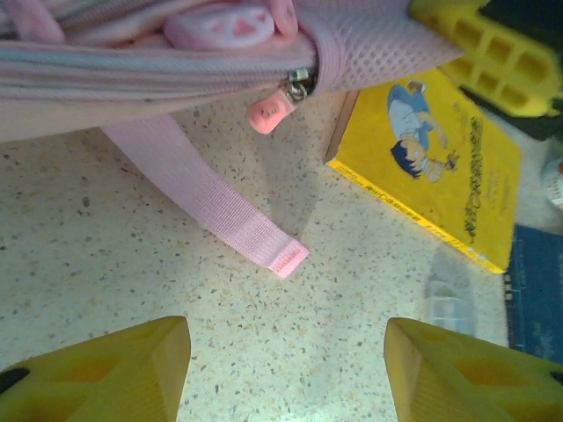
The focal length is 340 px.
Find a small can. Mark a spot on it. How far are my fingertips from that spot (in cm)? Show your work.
Where the fingertips would meet: at (286, 336), depth: about 9.3 cm
Small can: at (552, 178), depth: about 39.8 cm
Ahead = object depth - fingertip depth = 39.8 - 9.3 = 30.5 cm
Right of the fingertips: about 31.7 cm
Down from the fingertips: about -7.2 cm
Total distance = sqrt(ahead^2 + right^2 + down^2) = sqrt(30.5^2 + 31.7^2 + (-7.2)^2) = 44.6 cm
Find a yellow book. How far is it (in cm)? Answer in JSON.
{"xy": [413, 141], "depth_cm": 29.3}
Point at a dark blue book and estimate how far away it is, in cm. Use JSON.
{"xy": [534, 272], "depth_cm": 34.0}
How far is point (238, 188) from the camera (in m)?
0.223
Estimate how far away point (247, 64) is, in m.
0.109
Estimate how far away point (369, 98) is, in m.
0.274
